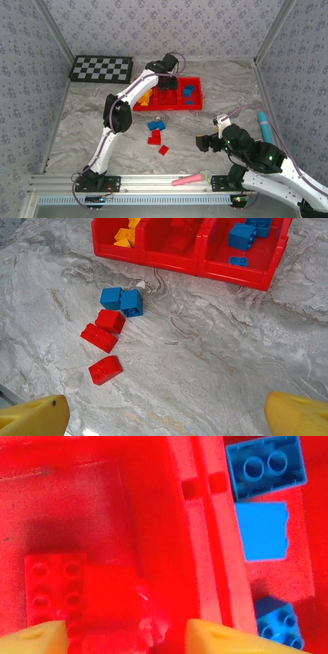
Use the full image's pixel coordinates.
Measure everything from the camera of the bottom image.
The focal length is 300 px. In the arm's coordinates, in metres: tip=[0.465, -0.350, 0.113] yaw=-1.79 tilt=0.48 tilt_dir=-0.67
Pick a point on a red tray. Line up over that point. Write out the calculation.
Red tray: at (200, 494)
Going straight down, the gripper lands at: (93, 582)
Error right in the picture ~ 0.028 m
Error up in the picture ~ 0.046 m
Picture right, in the arm's axes = (cos(yaw), sin(yaw)) = (cos(-1.79), sin(-1.79)) = (-0.217, -0.976)
Picture up, in the arm's axes = (-sin(yaw), cos(yaw)) = (0.976, -0.217)
Move = error right * picture right + error up * picture up = 0.028 * (-0.217, -0.976) + 0.046 * (0.976, -0.217) = (0.039, -0.037) m
Goal = tip + move = (0.465, -0.350) + (0.039, -0.037) = (0.504, -0.387) m
Distance to move = sqrt(0.039**2 + (-0.037)**2) = 0.054 m
Already lined up (within 0.02 m)? 0.054 >= 0.02, so no
